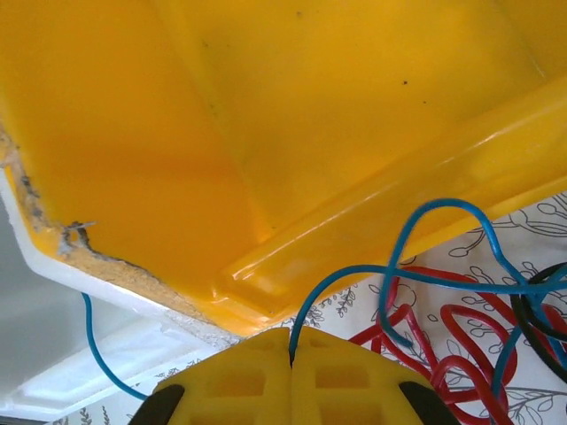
Estimate the camera's range to the yellow bin at pixel 266,133. about 13.1 centimetres
Can you estimate how far point 306,183 is from the yellow bin at pixel 266,133? about 2.5 centimetres
I need to know if point 492,201 is closer than 10 centimetres to the camera. (yes/no) yes
